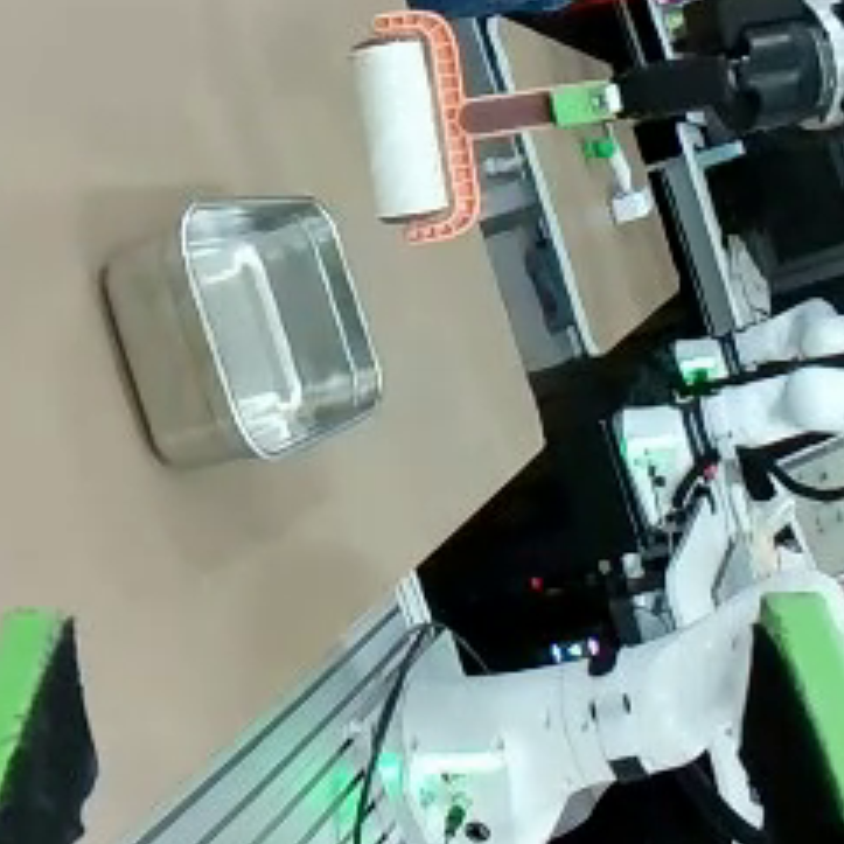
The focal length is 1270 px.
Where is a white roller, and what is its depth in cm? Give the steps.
Position in the image: (397, 110)
Endpoints: (387, 41), (417, 218)
Apparent size = √((417 - 387)² + (218 - 41)²) = 180 px
Real size ≈ 10.2 cm
Distance from the camera = focal length × real size / apparent size = 1270 × 10.2 / 180 = 72.0 cm
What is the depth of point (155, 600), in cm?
55.6
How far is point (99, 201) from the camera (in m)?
0.61
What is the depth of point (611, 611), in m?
2.07
